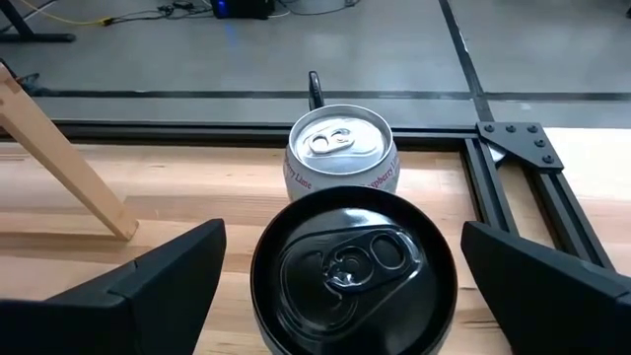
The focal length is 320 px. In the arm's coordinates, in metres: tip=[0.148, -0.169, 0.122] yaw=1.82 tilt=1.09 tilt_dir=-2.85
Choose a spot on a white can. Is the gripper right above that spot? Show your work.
White can: at (342, 148)
Where the gripper would land: (352, 230)
Gap right in the picture ≈ -0.002 m
Gap up in the picture ≈ 0.064 m
Picture right, in the arm's axes = (cos(yaw), sin(yaw)) = (cos(1.82), sin(1.82)) = (-0.247, 0.969)
Picture up, in the arm's axes = (-sin(yaw), cos(yaw)) = (-0.969, -0.247)
Move = gap right * picture right + gap up * picture up = -0.002 * (-0.247, 0.969) + 0.064 * (-0.969, -0.247) = (-0.062, -0.018) m
Target = tip + move = (0.148, -0.169) + (-0.062, -0.018) = (0.086, -0.187) m
Distance to move = sqrt((-0.062)^2 + (-0.018)^2) = 0.065 m
Lined up (within 0.02 m)? 0.065 >= 0.02, so no
